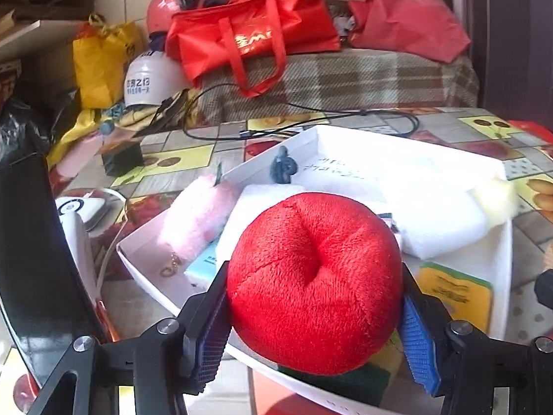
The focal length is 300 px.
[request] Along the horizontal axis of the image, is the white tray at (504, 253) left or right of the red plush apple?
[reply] right
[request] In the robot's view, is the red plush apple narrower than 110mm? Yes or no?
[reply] yes
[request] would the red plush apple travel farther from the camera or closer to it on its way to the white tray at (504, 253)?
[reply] farther
